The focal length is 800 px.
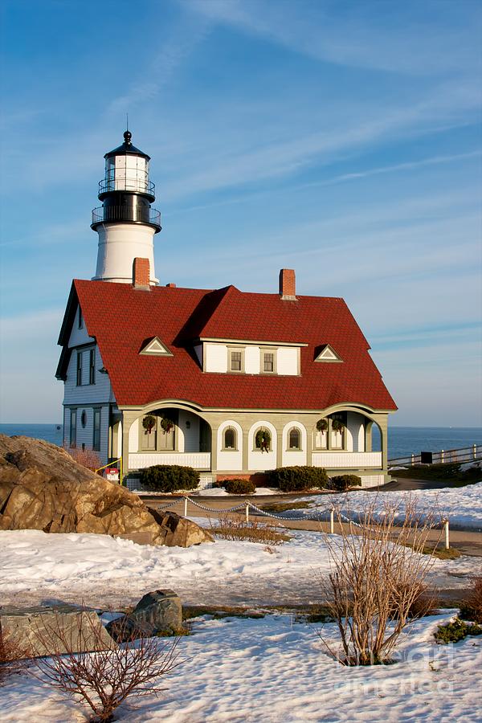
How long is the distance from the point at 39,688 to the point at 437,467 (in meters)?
37.7

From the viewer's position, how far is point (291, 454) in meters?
36.3

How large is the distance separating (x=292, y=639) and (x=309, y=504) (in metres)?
18.8

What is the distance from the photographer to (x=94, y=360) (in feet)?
121

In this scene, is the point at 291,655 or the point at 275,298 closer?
the point at 291,655

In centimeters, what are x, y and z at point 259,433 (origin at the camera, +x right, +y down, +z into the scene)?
(84, 321, 3575)

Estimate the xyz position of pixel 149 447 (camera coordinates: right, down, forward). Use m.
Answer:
(-3.96, 3.75, 34.78)

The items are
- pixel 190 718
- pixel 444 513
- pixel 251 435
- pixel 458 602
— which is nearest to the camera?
pixel 190 718

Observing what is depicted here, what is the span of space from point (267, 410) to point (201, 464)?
3888mm

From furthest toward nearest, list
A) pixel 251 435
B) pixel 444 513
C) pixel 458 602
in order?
1. pixel 251 435
2. pixel 444 513
3. pixel 458 602

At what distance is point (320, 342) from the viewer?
39750 mm

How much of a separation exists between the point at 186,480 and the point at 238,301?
32.1ft

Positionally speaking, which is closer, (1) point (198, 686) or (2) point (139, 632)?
(1) point (198, 686)

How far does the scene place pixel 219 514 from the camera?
25.8 meters

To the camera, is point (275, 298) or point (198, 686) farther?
point (275, 298)

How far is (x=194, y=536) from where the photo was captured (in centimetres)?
1634

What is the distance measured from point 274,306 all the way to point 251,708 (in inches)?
1310

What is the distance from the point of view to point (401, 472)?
4191 centimetres

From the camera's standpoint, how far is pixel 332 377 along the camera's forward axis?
1508 inches

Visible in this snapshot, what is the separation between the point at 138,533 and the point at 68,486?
1.69 m

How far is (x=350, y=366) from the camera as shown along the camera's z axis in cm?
3916

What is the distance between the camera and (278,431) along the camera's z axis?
118 feet

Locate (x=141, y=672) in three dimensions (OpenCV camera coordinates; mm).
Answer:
(-929, 2915, 7492)
